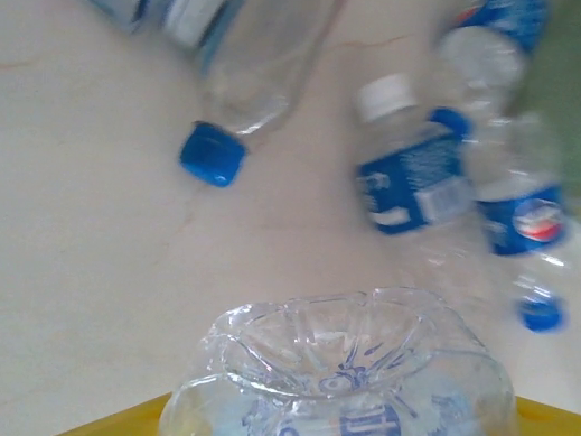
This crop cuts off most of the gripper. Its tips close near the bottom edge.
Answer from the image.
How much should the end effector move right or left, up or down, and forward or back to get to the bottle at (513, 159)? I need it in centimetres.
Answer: Right by 11.1 cm, then up by 0.2 cm, then forward by 21.6 cm
